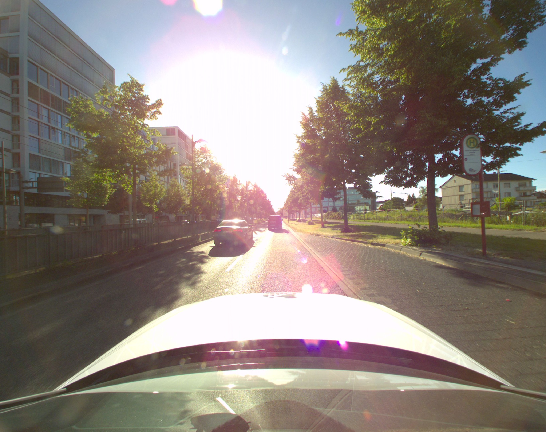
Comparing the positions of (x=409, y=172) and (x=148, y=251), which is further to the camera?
(x=409, y=172)

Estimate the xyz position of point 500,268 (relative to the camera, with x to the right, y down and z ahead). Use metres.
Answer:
(4.92, 1.16, 4.50)

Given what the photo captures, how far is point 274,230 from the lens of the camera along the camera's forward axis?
84.0 feet

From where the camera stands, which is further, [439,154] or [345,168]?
[345,168]

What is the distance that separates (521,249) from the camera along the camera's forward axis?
21.0 ft

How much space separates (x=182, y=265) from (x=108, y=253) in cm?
217

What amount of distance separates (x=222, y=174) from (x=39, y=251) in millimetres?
15397

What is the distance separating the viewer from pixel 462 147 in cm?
587

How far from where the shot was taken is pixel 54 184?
934 inches

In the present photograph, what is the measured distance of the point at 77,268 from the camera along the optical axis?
515 centimetres

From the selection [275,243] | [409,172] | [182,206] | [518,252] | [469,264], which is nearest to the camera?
[469,264]

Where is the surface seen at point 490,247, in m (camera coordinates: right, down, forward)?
(7.27, 1.08, 6.94)

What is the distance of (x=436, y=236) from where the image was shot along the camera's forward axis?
24.2ft

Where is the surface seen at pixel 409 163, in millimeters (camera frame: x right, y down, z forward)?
(6216, -2358, 9563)

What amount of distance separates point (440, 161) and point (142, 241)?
11.5 m

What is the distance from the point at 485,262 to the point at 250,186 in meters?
44.6

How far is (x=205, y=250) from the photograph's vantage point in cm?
992

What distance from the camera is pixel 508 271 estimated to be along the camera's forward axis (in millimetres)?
4308

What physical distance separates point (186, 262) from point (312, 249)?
527 cm

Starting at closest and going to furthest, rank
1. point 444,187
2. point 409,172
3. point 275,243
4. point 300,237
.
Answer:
point 409,172 → point 275,243 → point 300,237 → point 444,187

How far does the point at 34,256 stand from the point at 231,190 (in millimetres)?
22815

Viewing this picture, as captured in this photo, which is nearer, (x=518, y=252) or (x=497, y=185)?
(x=518, y=252)

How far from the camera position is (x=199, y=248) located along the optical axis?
10.6 meters
